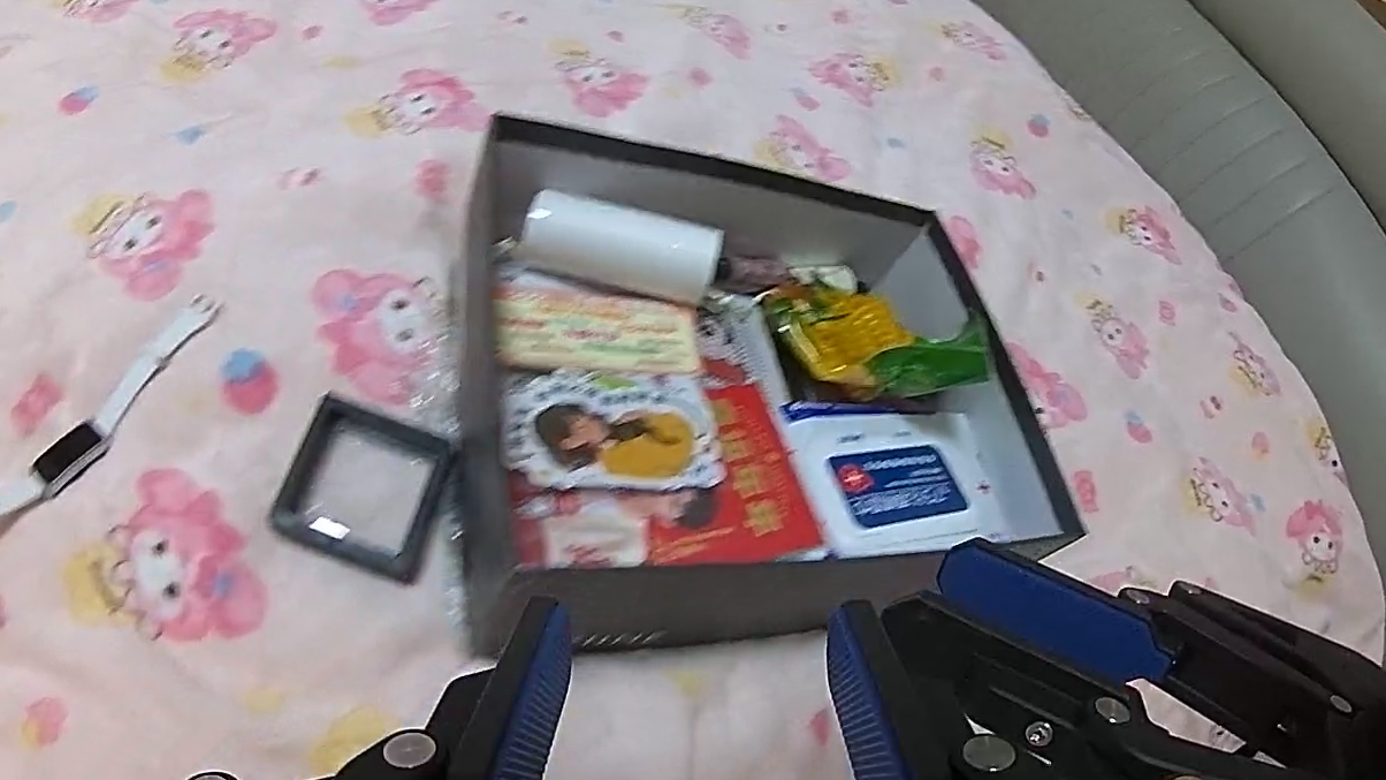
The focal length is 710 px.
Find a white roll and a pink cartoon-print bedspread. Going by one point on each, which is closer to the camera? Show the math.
White roll: pixel (623, 251), depth: about 35.3 cm
Pink cartoon-print bedspread: pixel (237, 32), depth: about 39.5 cm
Depths: 35.3 < 39.5
Closer to the camera: white roll
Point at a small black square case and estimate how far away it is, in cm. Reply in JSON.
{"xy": [364, 487], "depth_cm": 30.1}
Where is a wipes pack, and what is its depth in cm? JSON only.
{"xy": [899, 482], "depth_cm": 34.9}
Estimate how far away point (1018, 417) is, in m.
0.382
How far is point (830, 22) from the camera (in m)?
0.699
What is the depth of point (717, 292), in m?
0.402
